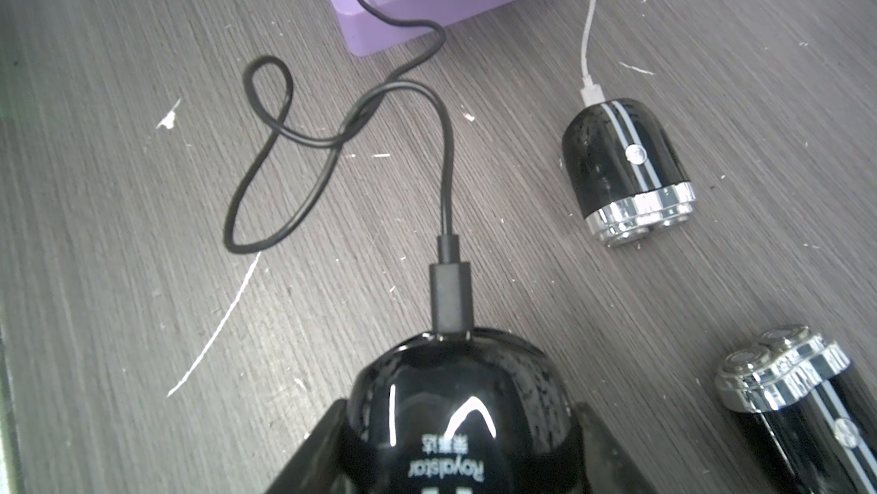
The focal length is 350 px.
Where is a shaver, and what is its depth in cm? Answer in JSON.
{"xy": [820, 434], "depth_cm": 13.8}
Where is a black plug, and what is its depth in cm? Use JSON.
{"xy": [445, 269], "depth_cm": 8.9}
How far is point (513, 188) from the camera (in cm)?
20.0
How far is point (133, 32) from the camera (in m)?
0.22
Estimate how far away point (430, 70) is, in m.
0.22
